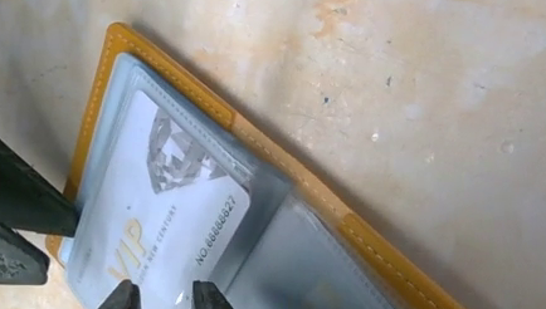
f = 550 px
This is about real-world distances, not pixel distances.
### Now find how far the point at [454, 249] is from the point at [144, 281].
9.2cm

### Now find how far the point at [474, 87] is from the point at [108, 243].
12.1cm

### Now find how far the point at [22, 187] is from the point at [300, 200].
10.9cm

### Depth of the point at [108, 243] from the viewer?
18.0cm

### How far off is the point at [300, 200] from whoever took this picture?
14.7cm

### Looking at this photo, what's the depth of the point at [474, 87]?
12.6cm

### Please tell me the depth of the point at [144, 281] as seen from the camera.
16.8cm

